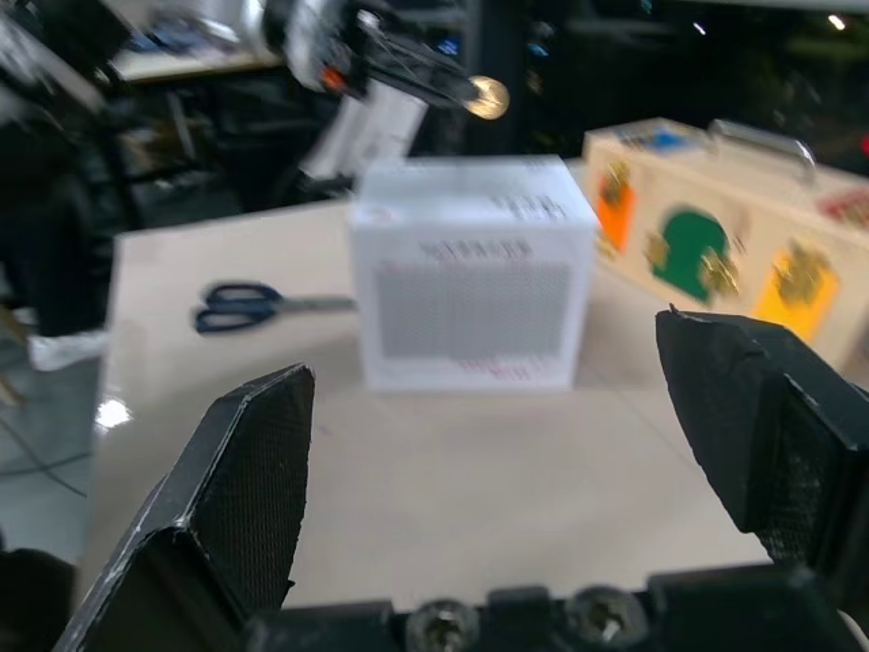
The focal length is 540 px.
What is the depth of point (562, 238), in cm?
34.4
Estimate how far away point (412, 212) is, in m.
0.360
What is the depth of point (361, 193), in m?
0.389
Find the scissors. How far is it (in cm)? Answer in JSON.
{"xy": [236, 306], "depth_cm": 49.3}
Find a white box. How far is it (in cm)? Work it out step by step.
Position in the image: (475, 247)
Edges: (355, 274), (591, 272)
Size in pixels = √((591 - 355)² + (274 - 272)²) = 236 px
Actual size ≈ 15.9 cm
Distance = focal length · actual size / size in pixels = 540 · 15.9 / 236 = 36.4 cm
